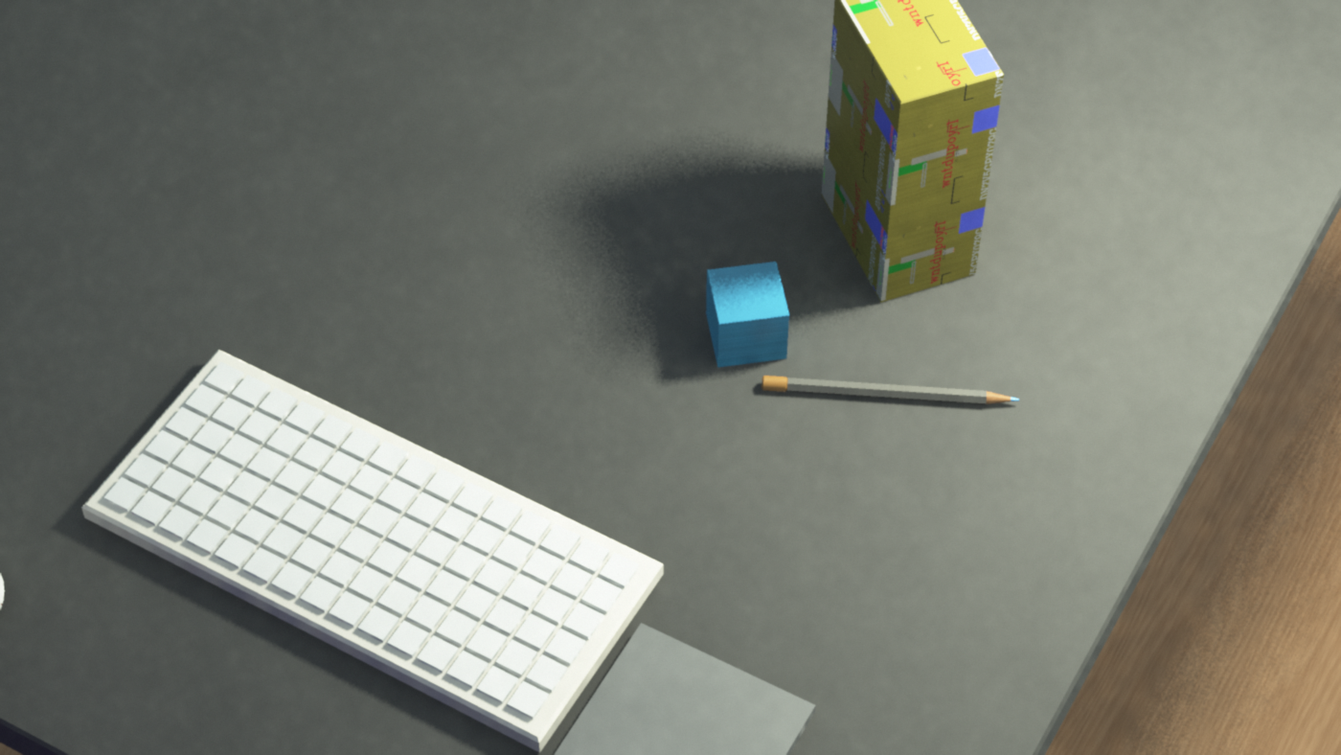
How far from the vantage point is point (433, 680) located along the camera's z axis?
4.665 feet

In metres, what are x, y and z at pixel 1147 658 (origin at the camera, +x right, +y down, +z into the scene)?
(0.404, 0.238, 2.257)

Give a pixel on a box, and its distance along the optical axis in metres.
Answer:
(909, 140), 1.488 metres

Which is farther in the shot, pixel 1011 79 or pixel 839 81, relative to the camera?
pixel 1011 79

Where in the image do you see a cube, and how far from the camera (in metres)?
[747, 314], 1.540 metres

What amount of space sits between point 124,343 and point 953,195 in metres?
0.496

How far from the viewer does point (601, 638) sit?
1438 millimetres

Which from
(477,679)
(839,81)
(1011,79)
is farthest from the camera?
(1011,79)

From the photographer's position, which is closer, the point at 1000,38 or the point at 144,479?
the point at 144,479

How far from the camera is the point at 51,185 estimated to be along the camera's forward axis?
5.432 feet

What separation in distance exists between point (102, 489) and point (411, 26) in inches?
16.05

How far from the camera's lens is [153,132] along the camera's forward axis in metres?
1.683

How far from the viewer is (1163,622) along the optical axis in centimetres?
227.9

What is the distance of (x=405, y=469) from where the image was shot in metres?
1.503

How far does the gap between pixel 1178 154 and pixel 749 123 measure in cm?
27.0

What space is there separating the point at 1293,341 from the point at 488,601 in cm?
123.1

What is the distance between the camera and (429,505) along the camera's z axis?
4.880 feet

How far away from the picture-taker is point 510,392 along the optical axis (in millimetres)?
1557

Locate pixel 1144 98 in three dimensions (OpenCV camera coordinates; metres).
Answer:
(0.302, -0.178, 1.701)
